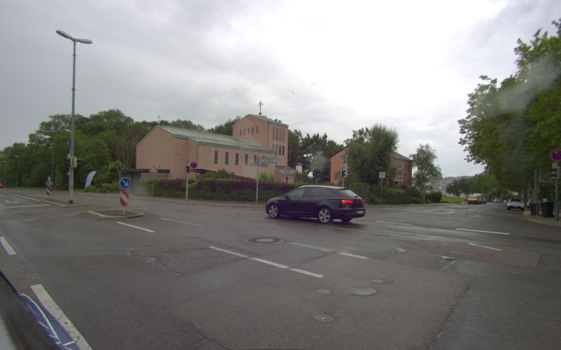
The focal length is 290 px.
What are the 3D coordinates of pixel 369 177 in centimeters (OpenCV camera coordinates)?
(1038, 41, 3241)

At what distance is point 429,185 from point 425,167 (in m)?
5.84

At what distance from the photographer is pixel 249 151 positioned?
59.5 m

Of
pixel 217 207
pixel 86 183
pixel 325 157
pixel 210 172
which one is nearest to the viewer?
pixel 217 207

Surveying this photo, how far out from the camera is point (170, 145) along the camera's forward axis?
5094 cm

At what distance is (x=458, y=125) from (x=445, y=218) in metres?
9.43

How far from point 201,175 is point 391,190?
2924 centimetres

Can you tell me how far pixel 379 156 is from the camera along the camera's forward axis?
31.1 meters

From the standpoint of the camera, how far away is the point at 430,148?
163 ft

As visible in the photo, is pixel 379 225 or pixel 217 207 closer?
pixel 379 225

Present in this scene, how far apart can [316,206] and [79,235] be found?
7.71 meters

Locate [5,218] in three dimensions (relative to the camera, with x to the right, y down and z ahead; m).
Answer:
(-12.50, 2.01, 13.46)

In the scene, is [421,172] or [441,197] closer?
[421,172]

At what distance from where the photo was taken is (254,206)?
68.3 feet

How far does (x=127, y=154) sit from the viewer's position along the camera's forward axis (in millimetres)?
69327

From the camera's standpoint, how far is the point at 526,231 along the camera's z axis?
33.0 feet

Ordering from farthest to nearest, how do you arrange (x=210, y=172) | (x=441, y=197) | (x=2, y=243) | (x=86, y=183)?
(x=441, y=197), (x=86, y=183), (x=210, y=172), (x=2, y=243)

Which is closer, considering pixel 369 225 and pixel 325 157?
pixel 369 225

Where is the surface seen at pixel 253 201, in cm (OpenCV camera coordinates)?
(-173, 209, 2264)

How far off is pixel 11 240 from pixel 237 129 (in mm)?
67703

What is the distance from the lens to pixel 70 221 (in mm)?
11748

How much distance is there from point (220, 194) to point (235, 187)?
1767 mm

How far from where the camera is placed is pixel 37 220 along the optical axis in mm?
11949
